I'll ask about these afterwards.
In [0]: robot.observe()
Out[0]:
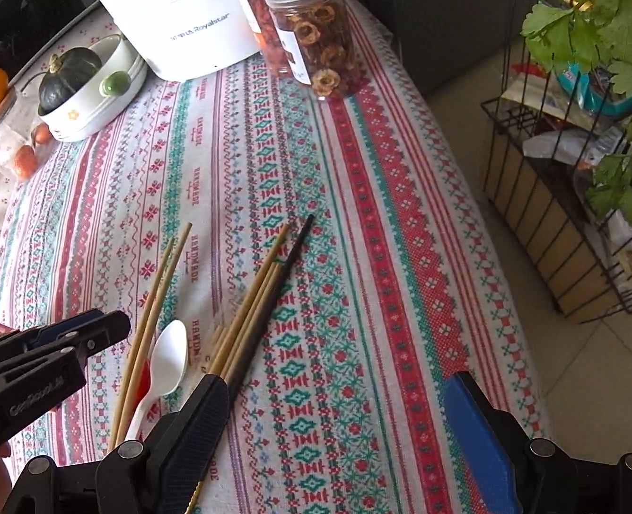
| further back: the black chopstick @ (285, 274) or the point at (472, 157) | The point at (472, 157). |
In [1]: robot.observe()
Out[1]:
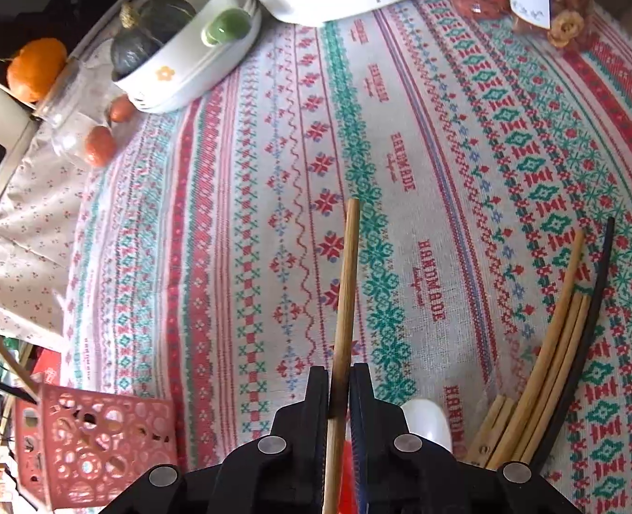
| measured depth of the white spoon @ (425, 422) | 12.2 cm. |
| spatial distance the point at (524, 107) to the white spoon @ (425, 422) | 17.7 cm. |
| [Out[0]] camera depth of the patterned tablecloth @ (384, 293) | 21.0 cm. |
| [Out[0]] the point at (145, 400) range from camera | 20.6 cm. |
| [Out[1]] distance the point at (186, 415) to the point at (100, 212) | 26.3 cm. |
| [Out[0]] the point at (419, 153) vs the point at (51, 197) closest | The point at (419, 153). |
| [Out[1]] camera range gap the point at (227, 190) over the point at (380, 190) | 5.7 cm. |
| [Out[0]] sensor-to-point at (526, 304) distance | 45.7 cm. |
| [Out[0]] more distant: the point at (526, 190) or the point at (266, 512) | The point at (526, 190). |
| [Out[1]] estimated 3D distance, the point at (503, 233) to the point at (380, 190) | 7.1 cm. |
